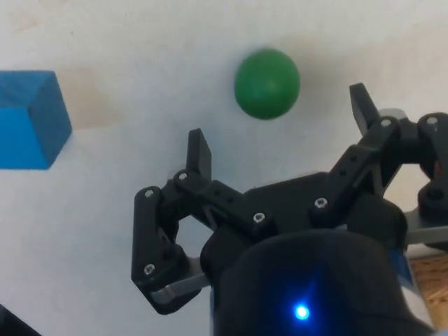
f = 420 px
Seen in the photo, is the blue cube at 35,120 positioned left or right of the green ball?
Left
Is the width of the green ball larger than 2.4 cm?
Yes
